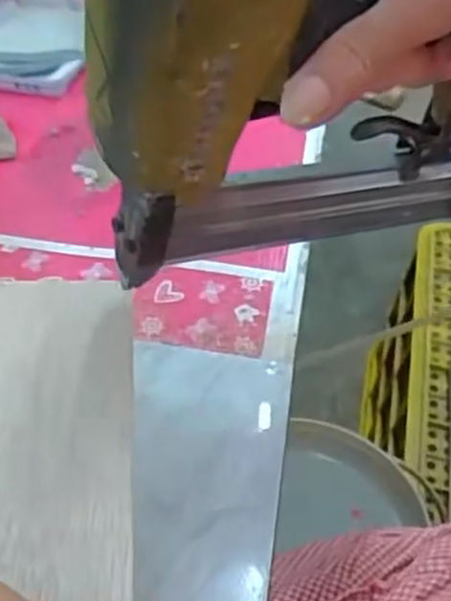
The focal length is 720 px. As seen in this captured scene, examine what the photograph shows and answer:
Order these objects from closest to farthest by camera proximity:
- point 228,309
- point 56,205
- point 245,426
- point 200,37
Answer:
point 200,37
point 245,426
point 228,309
point 56,205

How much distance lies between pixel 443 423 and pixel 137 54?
0.756m

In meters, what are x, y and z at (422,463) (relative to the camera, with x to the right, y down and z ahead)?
(0.232, 0.194, 0.851)

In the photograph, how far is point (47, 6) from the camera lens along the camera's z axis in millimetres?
713

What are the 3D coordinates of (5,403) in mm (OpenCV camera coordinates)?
(-93, 43, 296)

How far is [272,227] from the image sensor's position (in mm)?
342

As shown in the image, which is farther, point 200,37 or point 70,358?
point 70,358

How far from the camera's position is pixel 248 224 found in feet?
1.095

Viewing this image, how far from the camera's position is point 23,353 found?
0.315m

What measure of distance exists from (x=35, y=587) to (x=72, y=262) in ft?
0.964

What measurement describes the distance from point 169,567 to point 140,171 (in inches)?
7.70

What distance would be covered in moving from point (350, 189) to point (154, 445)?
16.8cm

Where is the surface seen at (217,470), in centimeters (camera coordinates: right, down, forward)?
(-0.4, 9.3, 38.8)

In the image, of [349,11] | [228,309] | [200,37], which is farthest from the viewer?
[228,309]

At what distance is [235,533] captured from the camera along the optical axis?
0.361 m

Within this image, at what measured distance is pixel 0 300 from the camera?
0.334 meters

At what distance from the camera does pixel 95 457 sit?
282mm

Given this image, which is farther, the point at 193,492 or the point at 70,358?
the point at 193,492

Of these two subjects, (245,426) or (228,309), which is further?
(228,309)

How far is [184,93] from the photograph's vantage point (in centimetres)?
24.3

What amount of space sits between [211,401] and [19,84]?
1.222 feet

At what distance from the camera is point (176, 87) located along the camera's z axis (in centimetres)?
24.0

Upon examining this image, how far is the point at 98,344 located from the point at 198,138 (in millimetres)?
110
